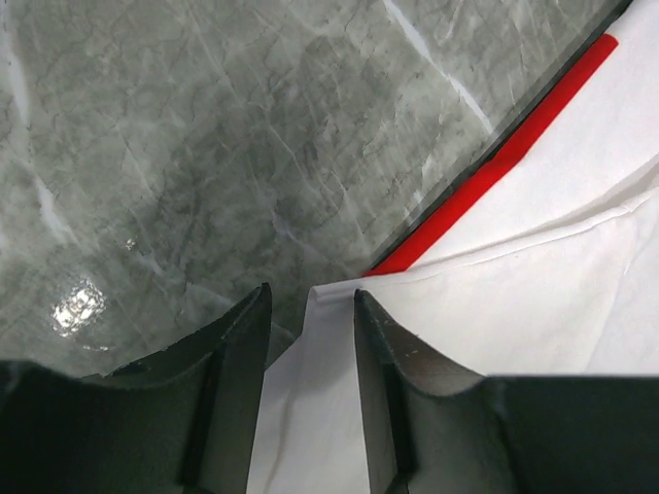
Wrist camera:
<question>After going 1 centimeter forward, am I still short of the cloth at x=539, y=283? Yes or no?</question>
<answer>Yes.</answer>
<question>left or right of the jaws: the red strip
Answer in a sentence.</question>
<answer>In this image, the red strip sits on the gripper's right.</answer>
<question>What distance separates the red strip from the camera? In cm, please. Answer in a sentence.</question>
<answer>The distance between the lens and the red strip is 16.4 centimeters.</answer>
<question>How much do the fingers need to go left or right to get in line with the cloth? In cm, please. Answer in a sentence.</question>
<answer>The TCP must translate sideways to align with the cloth, by 10.0 centimeters right.</answer>
